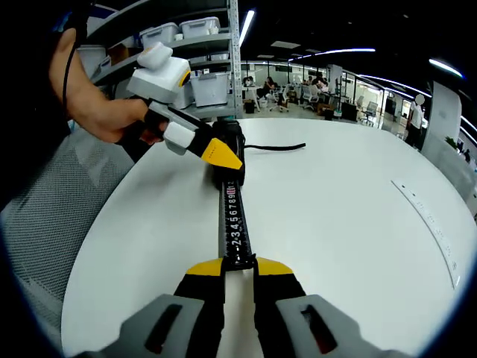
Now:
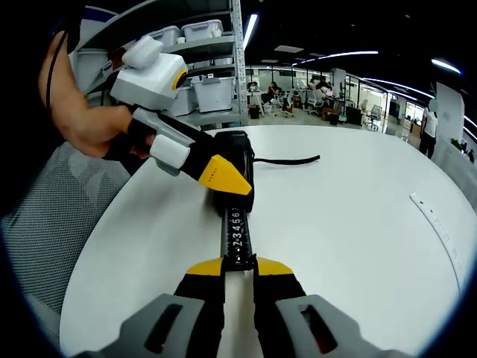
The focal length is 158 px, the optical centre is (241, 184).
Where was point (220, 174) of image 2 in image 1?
[218, 152]
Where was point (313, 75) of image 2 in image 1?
[309, 71]
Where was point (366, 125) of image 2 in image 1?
[361, 121]
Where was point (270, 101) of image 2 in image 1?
[266, 95]
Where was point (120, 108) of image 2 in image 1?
[137, 101]
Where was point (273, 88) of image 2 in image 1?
[269, 83]
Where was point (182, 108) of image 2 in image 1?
[181, 102]
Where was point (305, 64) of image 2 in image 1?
[302, 60]
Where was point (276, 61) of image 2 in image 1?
[272, 56]
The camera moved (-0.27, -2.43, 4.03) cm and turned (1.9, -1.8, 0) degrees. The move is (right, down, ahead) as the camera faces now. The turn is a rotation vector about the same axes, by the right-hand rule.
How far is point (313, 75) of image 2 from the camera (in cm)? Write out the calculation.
Match in image 1: (309, 71)
Lens distortion: too large to triangulate
Estimated depth ≈ 456.9 cm
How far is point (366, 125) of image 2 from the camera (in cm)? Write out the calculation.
Match in image 1: (361, 121)
Lens distortion: too large to triangulate
Estimated depth ≈ 359.4 cm
